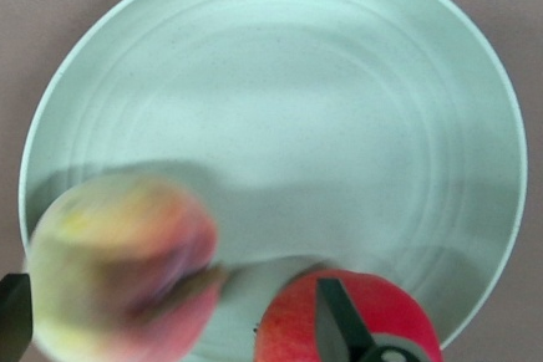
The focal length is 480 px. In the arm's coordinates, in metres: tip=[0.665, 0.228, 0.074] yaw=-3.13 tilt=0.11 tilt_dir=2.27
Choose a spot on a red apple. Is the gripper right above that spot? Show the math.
Red apple: pixel (289, 358)
Spot straight below the gripper: (177, 243)
Offset right in the image ~ 0.044 m
Offset up in the image ~ -0.049 m
Image right, in the arm's axes = (cos(yaw), sin(yaw)) = (cos(-3.13), sin(-3.13)) = (-1.000, -0.012)
Image up, in the arm's axes = (-sin(yaw), cos(yaw)) = (0.012, -1.000)
Move = offset right * image right + offset up * image up = 0.044 * (-1.000, -0.012) + (-0.049) * (0.012, -1.000) = (-0.045, 0.048) m
New position = tip + move = (0.665, 0.228) + (-0.045, 0.048) = (0.620, 0.276) m
Length of the move = sqrt((-0.045)**2 + 0.048**2) = 0.066 m
Lined up (within 0.02 m)? 0.066 >= 0.02, so no
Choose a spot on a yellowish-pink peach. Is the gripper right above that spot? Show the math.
Yellowish-pink peach: pixel (120, 276)
Spot straight below the gripper: (177, 243)
Offset right in the image ~ -0.022 m
Offset up in the image ~ -0.007 m
Image right, in the arm's axes = (cos(yaw), sin(yaw)) = (cos(-3.13), sin(-3.13)) = (-1.000, -0.012)
Image up, in the arm's axes = (-sin(yaw), cos(yaw)) = (0.012, -1.000)
Move = offset right * image right + offset up * image up = -0.022 * (-1.000, -0.012) + (-0.007) * (0.012, -1.000) = (0.022, 0.007) m
New position = tip + move = (0.665, 0.228) + (0.022, 0.007) = (0.687, 0.235) m
Length of the move = sqrt(0.022**2 + 0.007**2) = 0.023 m
Lined up (within 0.02 m)? 0.023 >= 0.02, so no
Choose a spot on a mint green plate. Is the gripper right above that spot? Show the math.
Mint green plate: pixel (308, 121)
Spot straight below the gripper: (177, 243)
Offset right in the image ~ 0.064 m
Offset up in the image ~ 0.039 m
Image right, in the arm's axes = (cos(yaw), sin(yaw)) = (cos(-3.13), sin(-3.13)) = (-1.000, -0.012)
Image up, in the arm's axes = (-sin(yaw), cos(yaw)) = (0.012, -1.000)
Move = offset right * image right + offset up * image up = 0.064 * (-1.000, -0.012) + 0.039 * (0.012, -1.000) = (-0.064, -0.040) m
New position = tip + move = (0.665, 0.228) + (-0.064, -0.040) = (0.601, 0.188) m
Length of the move = sqrt((-0.064)**2 + (-0.040)**2) = 0.075 m
Lined up (within 0.02 m)? 0.075 >= 0.02, so no
